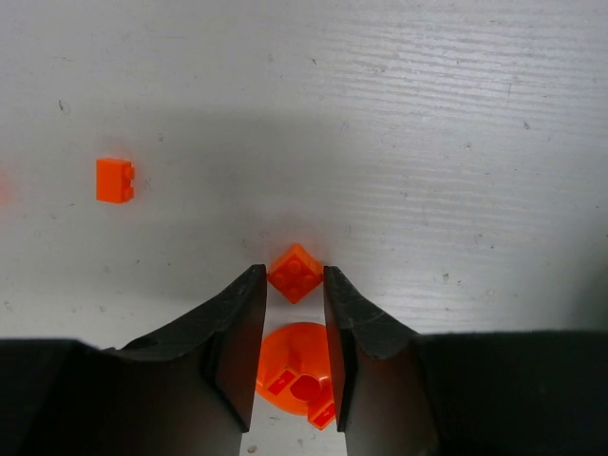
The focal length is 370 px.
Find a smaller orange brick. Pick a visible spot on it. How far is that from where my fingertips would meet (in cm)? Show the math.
Where the fingertips would meet: at (292, 273), depth ≈ 14.9 cm
Smaller orange brick: at (296, 273), depth ≈ 14.5 cm
Forward = object depth - fingertip depth = 14.5 - 14.9 = -0.4 cm
Right of the fingertips ≈ 0.2 cm
Down from the fingertips ≈ -0.1 cm
Total distance = sqrt(forward^2 + right^2 + down^2) = sqrt((-0.4)^2 + 0.2^2 + (-0.1)^2) = 0.5 cm
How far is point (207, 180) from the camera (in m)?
0.145
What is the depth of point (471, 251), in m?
0.148
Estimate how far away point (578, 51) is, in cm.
12.7
